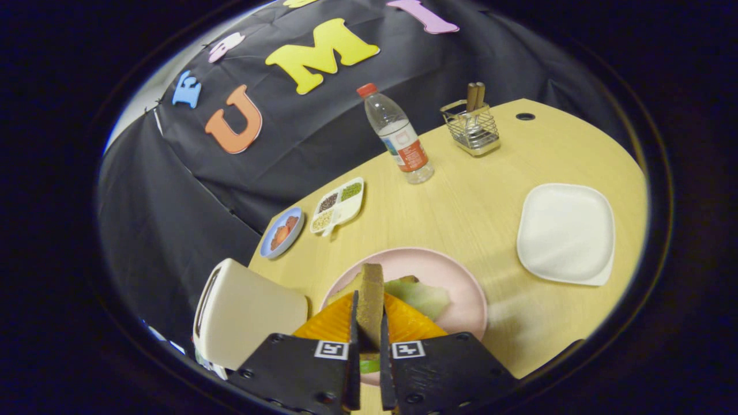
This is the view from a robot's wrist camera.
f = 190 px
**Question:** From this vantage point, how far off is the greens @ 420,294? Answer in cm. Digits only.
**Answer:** 17.0

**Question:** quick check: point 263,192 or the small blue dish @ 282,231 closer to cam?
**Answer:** small blue dish @ 282,231

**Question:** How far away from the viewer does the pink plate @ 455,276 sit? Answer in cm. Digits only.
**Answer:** 17.5

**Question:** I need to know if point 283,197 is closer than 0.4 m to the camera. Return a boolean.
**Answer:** False

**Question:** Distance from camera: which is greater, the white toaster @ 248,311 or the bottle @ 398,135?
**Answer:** bottle

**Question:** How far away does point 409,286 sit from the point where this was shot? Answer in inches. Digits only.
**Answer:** 7.1

